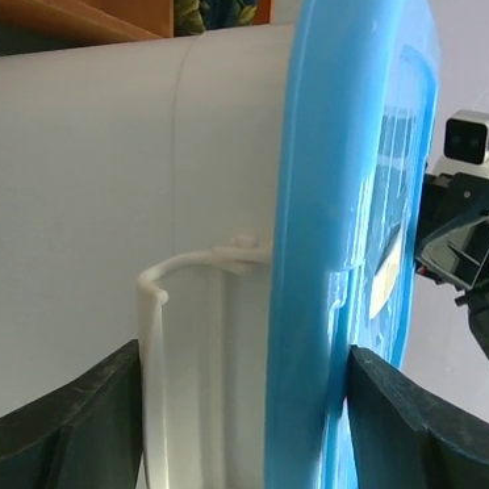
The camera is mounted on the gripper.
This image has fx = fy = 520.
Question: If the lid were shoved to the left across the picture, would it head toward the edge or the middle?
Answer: The middle.

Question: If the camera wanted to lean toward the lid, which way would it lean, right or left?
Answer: Right.

